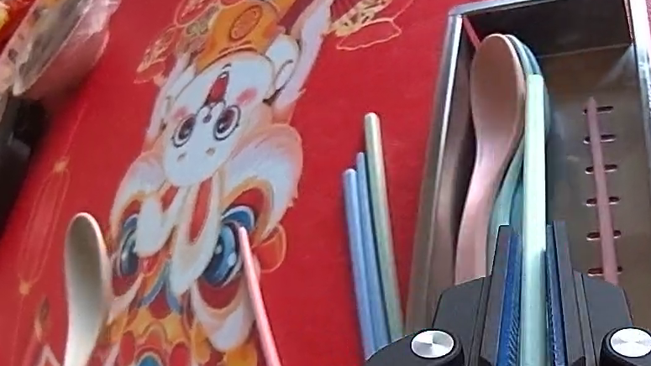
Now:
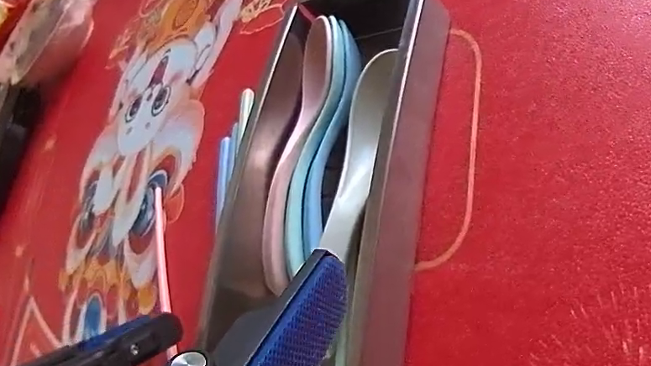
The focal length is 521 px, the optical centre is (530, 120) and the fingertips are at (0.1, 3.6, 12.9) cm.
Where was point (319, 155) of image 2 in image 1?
[527, 190]
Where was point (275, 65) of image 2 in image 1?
[451, 85]
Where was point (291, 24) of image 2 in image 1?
[459, 40]
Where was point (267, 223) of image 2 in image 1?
[463, 271]
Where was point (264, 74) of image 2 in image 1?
[436, 94]
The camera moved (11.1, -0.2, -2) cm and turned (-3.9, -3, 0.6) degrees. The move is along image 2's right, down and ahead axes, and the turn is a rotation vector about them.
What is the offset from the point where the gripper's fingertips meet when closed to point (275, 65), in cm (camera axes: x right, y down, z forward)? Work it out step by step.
Match in image 1: (451, 85)
Lens distortion: too large to triangulate
Depth by eye ~ 24.9 cm
Right of the camera ~ -13.4 cm
Down from the camera ~ -2.9 cm
From the fingertips = (right, down, depth) - fingertips = (-13.4, -2.9, 24.9) - (0.1, 3.6, 12.9) = (-13.5, -6.5, 12.0) cm
Between the fingers? no
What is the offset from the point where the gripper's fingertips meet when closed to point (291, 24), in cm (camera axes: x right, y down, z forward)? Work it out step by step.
Match in image 1: (459, 40)
Lens distortion: too large to triangulate
Depth by eye ~ 26.2 cm
Right of the camera ~ -13.2 cm
Down from the camera ~ -5.3 cm
From the fingertips = (right, down, depth) - fingertips = (-13.2, -5.3, 26.2) - (0.1, 3.6, 12.9) = (-13.3, -8.9, 13.3) cm
Between the fingers? no
